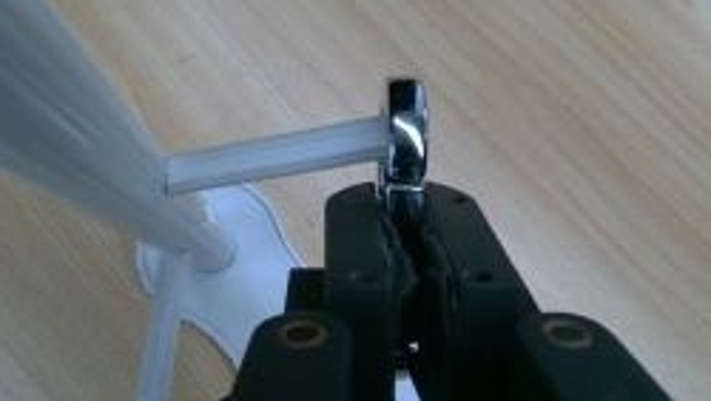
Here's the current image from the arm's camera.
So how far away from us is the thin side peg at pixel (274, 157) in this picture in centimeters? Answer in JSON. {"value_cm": 10}
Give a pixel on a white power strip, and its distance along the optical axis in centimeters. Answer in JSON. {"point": null, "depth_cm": null}
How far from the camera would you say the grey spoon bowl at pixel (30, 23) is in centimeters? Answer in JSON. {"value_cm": null}
